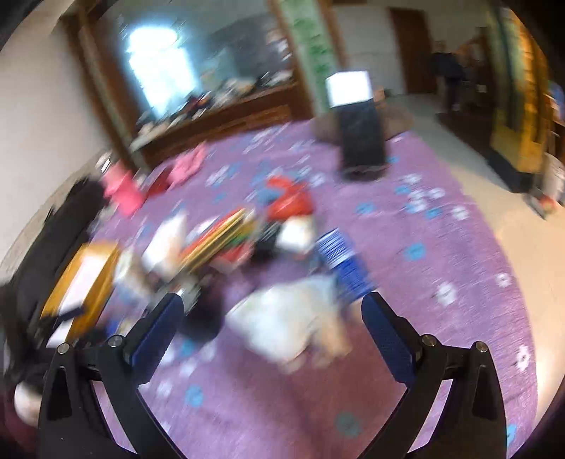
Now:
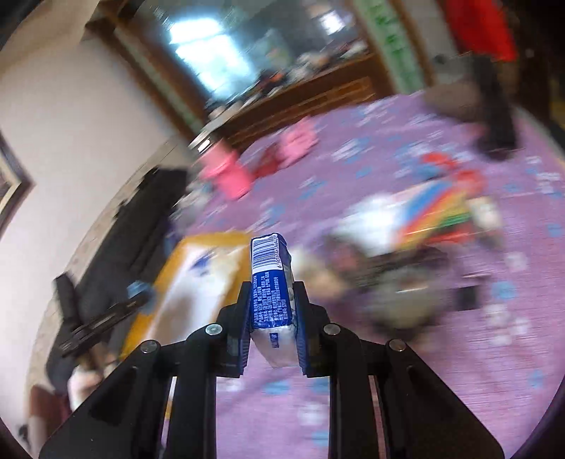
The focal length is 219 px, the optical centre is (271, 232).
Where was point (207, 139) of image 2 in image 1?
[108, 160]
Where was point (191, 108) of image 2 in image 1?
[124, 123]
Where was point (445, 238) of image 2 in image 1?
[223, 259]
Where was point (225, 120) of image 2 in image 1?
[151, 139]
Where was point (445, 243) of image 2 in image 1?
[222, 262]
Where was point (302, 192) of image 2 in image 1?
[170, 213]
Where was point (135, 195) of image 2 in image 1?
[63, 203]
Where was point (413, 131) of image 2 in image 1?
[284, 157]
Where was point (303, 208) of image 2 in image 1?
hidden
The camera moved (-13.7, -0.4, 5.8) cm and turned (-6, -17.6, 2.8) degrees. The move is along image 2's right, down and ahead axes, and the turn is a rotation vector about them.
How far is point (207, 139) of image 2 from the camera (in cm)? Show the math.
Match in image 1: (108, 160)
Lens distortion: too large to triangulate
Estimated depth ≈ 45.8 cm
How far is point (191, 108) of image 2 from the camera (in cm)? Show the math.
Match in image 1: (124, 123)
Lens distortion: too large to triangulate
Estimated depth ≈ 126.7 cm
